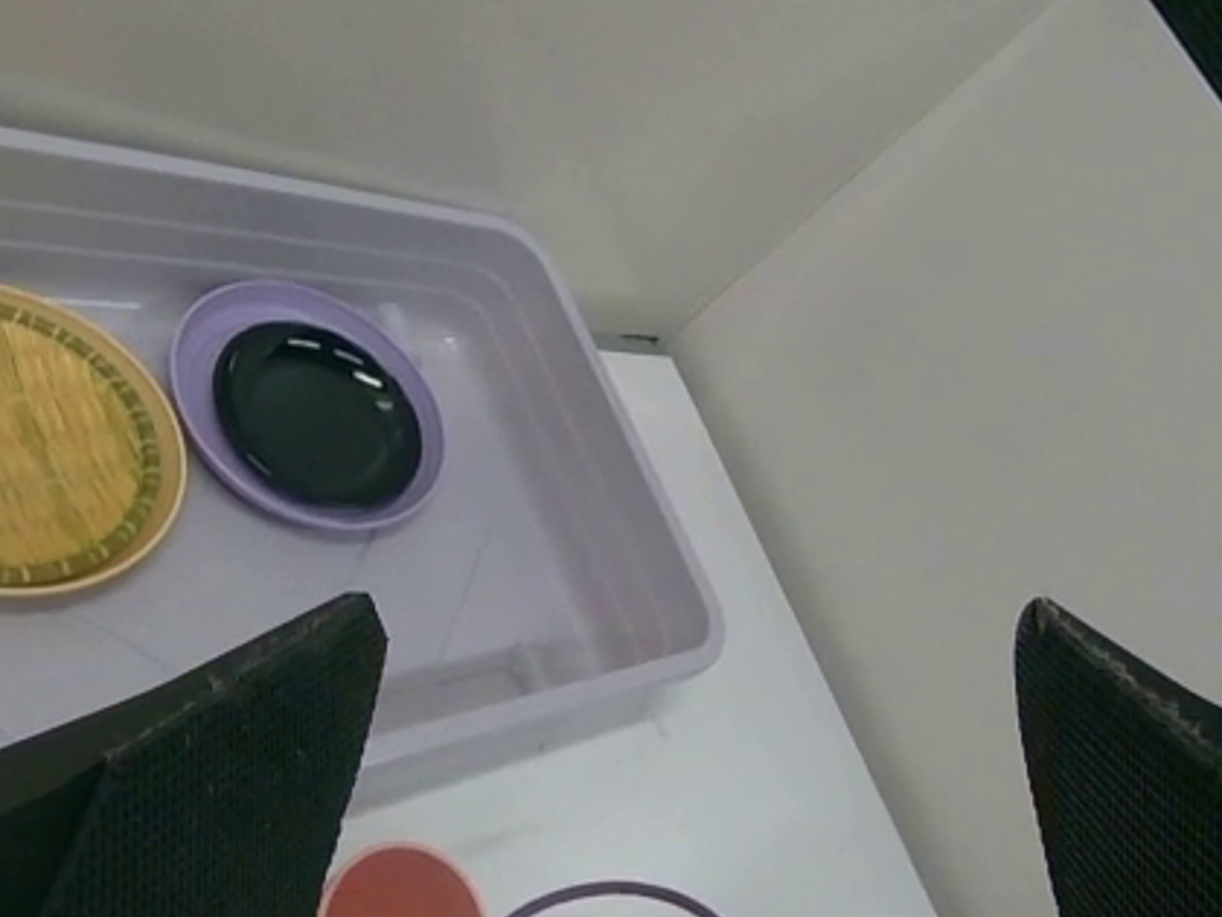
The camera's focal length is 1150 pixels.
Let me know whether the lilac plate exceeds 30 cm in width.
no

